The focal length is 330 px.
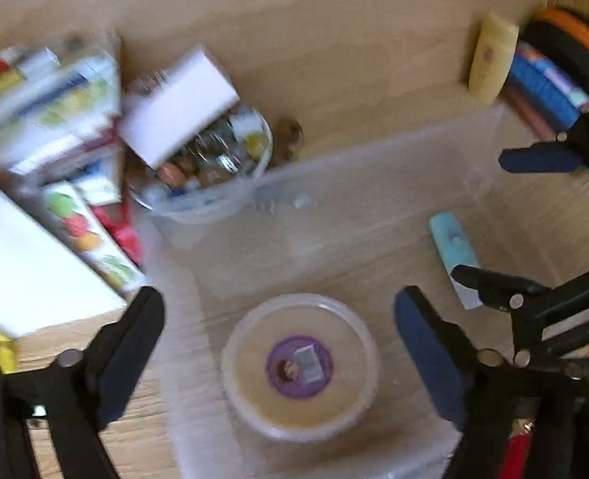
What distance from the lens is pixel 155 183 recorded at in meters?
0.19

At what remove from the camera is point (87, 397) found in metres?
0.07

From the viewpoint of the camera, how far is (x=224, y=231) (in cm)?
24.3

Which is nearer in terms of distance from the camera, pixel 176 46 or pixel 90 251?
pixel 90 251

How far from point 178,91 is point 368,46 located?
7.39 inches

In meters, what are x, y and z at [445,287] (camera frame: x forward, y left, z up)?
(0.213, -0.106, -0.036)

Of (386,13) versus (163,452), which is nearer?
(163,452)

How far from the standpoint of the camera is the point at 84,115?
12.2cm

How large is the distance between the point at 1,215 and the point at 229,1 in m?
0.20

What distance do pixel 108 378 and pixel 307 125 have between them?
0.28 m

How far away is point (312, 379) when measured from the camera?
13.2cm

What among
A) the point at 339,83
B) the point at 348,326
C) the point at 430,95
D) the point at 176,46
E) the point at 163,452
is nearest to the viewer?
the point at 348,326

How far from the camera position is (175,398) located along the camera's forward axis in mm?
122

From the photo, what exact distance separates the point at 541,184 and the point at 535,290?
0.20 m

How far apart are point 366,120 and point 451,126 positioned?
0.12 meters

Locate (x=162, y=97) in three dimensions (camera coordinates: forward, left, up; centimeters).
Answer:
(16.4, 7.5, 7.9)

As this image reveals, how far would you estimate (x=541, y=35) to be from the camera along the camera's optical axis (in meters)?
0.24

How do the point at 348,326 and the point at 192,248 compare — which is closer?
the point at 348,326

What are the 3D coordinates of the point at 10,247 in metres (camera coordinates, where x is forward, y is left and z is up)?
(0.130, 0.154, -0.010)

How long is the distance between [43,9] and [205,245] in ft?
0.70

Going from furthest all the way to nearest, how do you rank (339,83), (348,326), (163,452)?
(339,83), (163,452), (348,326)

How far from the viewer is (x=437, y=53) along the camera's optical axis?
0.29 metres

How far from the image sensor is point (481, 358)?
2.92 inches
